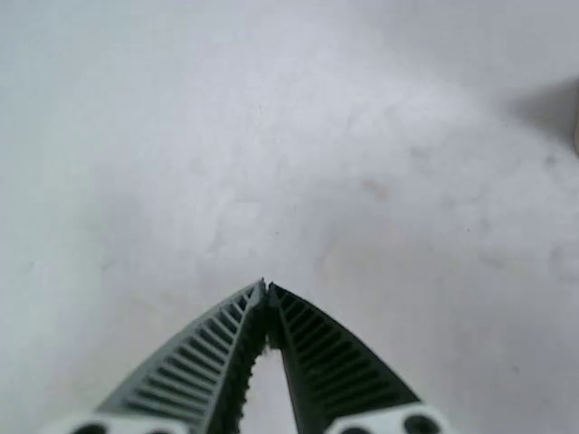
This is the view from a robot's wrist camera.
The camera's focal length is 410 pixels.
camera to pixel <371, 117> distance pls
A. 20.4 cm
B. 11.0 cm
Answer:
A. 20.4 cm
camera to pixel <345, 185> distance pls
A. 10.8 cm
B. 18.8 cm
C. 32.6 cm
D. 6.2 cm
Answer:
B. 18.8 cm
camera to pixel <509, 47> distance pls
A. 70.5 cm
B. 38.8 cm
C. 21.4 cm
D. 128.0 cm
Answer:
C. 21.4 cm
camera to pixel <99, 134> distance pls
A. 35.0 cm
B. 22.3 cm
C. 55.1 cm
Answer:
B. 22.3 cm
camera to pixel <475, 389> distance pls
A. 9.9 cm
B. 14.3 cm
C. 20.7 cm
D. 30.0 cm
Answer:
B. 14.3 cm
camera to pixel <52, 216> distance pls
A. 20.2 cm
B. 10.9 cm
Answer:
A. 20.2 cm
